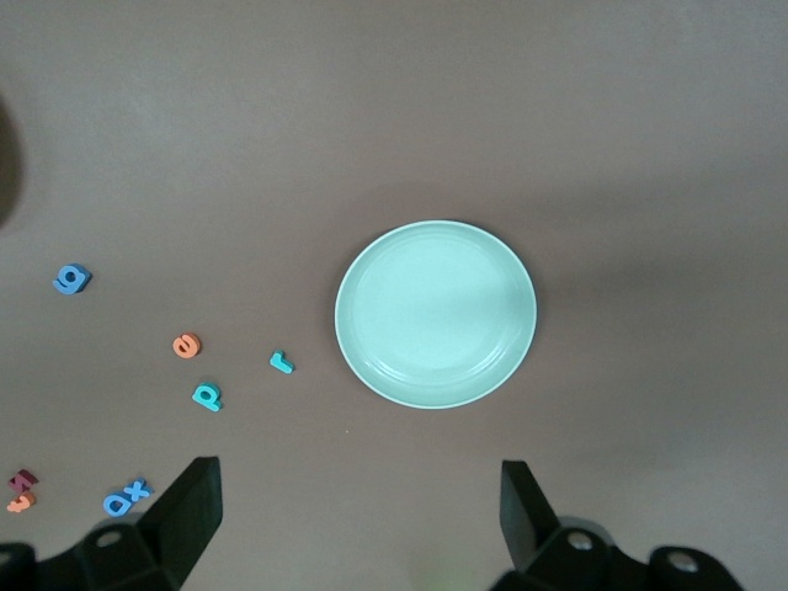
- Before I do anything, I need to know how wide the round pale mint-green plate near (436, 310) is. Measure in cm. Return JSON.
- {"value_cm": 19.7}
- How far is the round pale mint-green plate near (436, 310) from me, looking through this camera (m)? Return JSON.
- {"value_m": 0.491}
